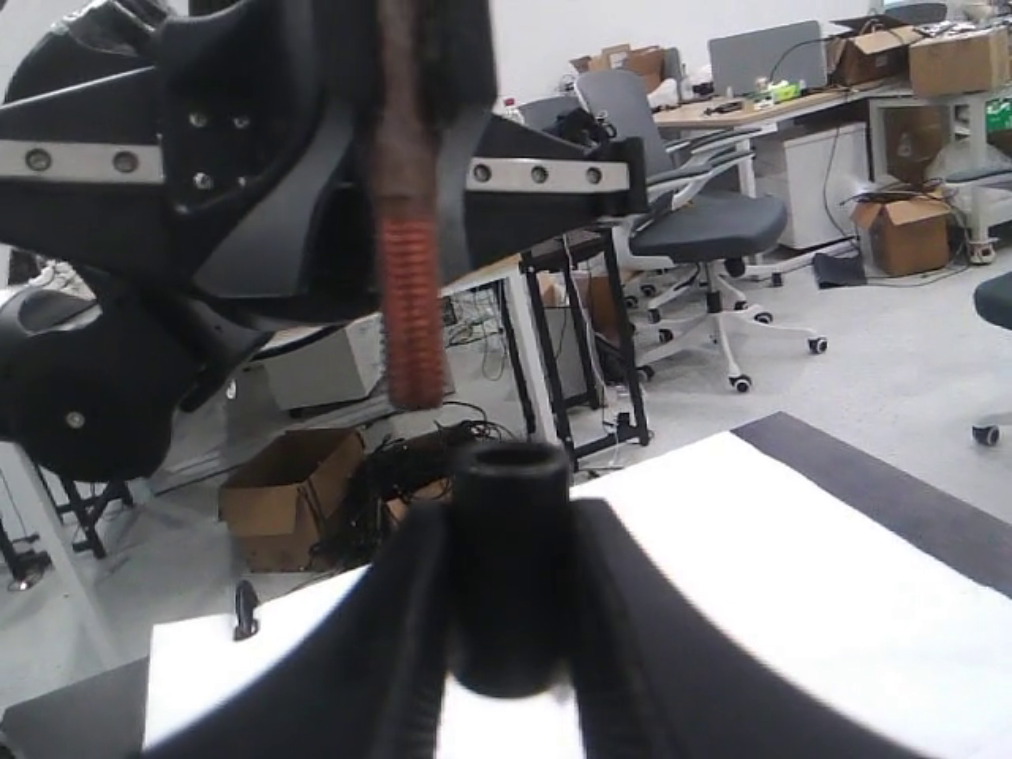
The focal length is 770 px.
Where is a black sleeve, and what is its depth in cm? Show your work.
Pixel: (506, 603)
Opposite edges: (509, 440), (509, 698)
Size in pixels = 698 - 440 = 258 px
Physical size ≈ 3.5 cm
Distance = focal length * physical size / size in pixels = 770 * 3.5 / 258 = 10.4 cm
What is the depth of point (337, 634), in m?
0.080
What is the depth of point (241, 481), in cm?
223.2
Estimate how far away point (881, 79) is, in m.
3.399
